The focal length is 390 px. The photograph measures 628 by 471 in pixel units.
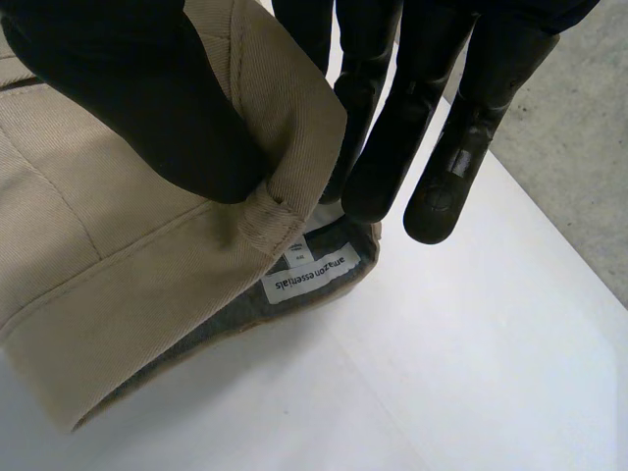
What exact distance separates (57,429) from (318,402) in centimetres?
11.6

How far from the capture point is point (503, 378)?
0.992 ft

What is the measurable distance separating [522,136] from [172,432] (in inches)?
25.61

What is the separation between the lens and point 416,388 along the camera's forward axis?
0.803 ft

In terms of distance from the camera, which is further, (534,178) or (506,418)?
(534,178)

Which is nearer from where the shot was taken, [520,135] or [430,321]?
[430,321]

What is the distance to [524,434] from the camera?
0.914ft

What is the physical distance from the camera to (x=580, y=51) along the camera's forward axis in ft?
1.775

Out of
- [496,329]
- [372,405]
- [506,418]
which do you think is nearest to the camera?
[372,405]

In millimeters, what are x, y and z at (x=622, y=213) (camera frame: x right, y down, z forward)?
(461, -28, 566)

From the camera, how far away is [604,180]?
56.6cm

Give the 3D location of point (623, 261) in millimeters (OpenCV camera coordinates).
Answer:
(476, 44, 582)

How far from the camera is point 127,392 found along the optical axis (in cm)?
14.9

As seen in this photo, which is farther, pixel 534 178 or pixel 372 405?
pixel 534 178

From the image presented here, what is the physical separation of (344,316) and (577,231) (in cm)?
54.4

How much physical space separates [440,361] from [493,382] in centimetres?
5.7

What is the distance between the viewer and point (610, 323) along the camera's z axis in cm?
51.6

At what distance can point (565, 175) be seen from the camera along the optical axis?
59.4 centimetres

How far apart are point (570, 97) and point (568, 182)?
126 millimetres

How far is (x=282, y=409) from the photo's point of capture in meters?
0.186

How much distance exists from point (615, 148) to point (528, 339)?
374mm

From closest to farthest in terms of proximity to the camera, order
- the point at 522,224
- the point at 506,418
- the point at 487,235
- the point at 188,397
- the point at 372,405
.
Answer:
1. the point at 188,397
2. the point at 372,405
3. the point at 506,418
4. the point at 487,235
5. the point at 522,224

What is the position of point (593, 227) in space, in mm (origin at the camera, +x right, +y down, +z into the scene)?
(438, -8, 593)
